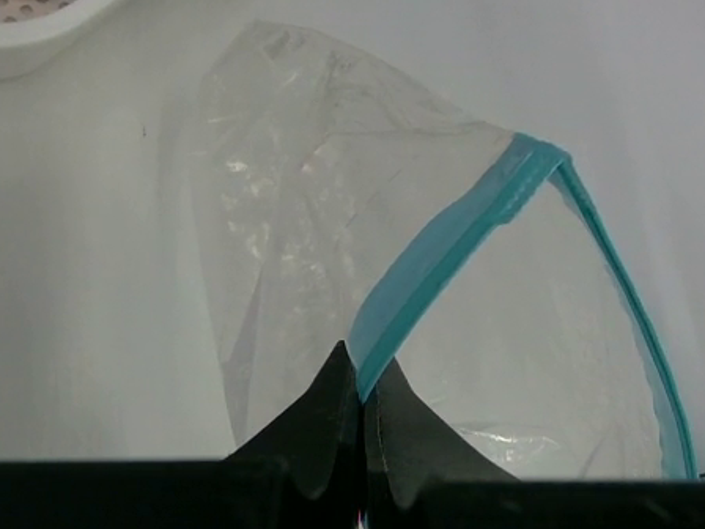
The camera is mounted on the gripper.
closer one? pixel (40, 260) / pixel (471, 362)
Pixel (40, 260).

Tell me if pixel (699, 405) is farther away than pixel (90, 337).
Yes.

is pixel (617, 233) closer than 30 cm to the camera
No.

